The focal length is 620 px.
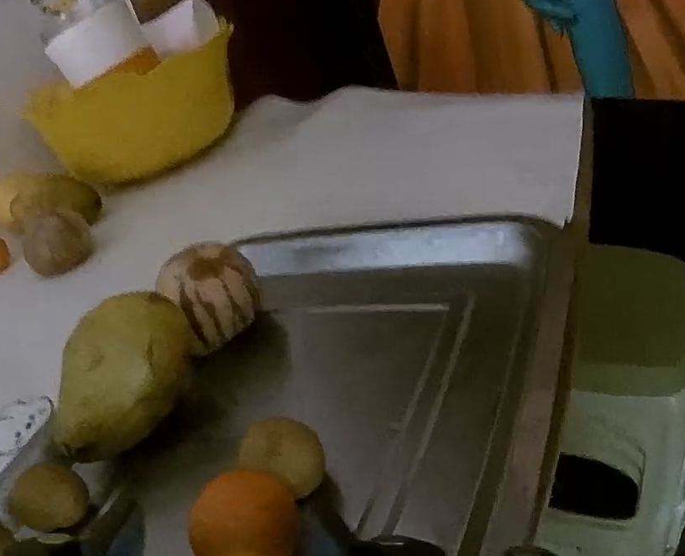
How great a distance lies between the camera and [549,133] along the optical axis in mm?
411

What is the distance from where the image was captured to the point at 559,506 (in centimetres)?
67.0

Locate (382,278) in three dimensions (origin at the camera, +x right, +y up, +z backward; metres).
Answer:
(0.019, 0.000, -0.296)

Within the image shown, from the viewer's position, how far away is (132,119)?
46.6 cm

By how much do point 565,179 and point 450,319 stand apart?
0.496ft

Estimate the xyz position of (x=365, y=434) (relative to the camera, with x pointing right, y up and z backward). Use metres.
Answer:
(0.009, -0.055, -0.216)

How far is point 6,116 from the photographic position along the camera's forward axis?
530 mm

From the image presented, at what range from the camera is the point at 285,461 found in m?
0.18

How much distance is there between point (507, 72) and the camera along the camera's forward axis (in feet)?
2.39

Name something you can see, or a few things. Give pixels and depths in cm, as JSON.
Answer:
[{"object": "brushed metal tray", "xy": [392, 366], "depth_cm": 24.3}]

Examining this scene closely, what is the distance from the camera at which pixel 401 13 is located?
0.73 m

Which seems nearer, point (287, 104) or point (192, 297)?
point (192, 297)

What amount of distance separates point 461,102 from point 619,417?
13.60 inches

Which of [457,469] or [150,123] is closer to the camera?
[457,469]

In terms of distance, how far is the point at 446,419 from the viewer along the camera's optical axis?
21.1 centimetres

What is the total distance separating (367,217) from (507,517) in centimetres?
23.2

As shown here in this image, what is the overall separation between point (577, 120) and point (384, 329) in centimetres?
26.1

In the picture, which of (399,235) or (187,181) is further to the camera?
(187,181)
